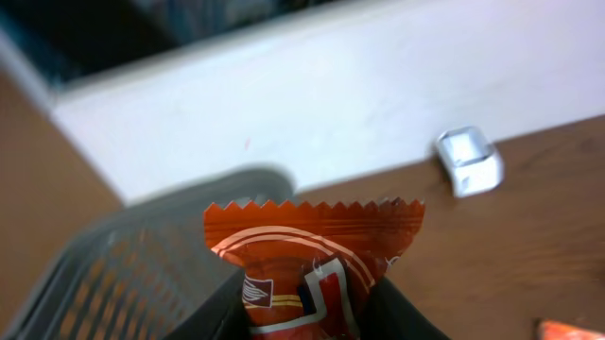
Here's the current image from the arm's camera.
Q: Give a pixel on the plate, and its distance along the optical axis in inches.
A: I don't see the plate anywhere in the frame.
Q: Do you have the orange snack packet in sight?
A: Yes
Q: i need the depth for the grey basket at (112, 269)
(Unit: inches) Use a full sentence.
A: Relative to the camera, the grey basket at (112, 269) sits at a depth of 16.3 inches.
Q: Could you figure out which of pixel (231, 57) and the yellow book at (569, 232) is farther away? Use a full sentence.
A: The camera can't see the yellow book from here.
